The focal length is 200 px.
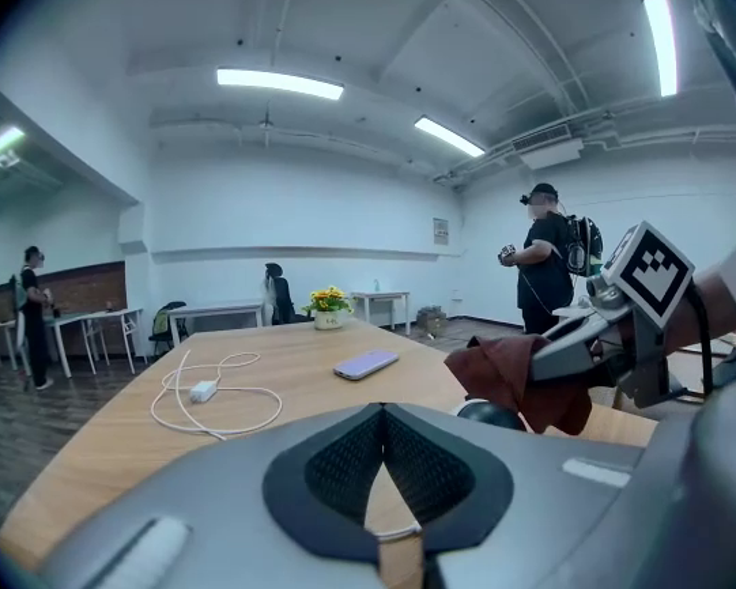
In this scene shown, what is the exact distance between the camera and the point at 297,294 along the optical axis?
3051 millimetres

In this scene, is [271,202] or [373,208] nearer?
[271,202]

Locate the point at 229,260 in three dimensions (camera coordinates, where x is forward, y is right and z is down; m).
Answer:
(2.599, -1.944, -0.488)

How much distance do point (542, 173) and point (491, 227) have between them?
1.414 metres

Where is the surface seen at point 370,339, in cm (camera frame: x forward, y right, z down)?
(69.7, 0.9, 15.5)

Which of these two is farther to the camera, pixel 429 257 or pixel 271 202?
pixel 429 257

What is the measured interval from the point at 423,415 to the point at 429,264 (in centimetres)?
423.6

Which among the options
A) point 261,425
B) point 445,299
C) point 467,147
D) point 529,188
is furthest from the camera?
point 445,299

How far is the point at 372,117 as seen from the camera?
2.453 m

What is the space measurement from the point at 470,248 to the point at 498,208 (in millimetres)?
1030

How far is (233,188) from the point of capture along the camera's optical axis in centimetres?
245.1

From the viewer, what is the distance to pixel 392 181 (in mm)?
3531

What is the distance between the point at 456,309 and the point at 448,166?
3.075 meters

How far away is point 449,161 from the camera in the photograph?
3492mm

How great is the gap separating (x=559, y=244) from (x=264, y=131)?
338.8cm

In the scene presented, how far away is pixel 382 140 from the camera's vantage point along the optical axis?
2927mm

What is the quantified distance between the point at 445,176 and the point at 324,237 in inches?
106.98

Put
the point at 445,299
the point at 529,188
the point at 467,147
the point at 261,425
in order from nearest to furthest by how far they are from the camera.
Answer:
the point at 261,425
the point at 467,147
the point at 529,188
the point at 445,299

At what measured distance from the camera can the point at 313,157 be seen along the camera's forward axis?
2.891 m

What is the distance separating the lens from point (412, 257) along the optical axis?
3.895 m

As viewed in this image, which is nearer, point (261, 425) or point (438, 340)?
point (261, 425)

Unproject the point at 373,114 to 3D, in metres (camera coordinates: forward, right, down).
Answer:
(2.387, 0.041, -2.533)

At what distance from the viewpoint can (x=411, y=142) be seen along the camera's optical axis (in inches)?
118.71
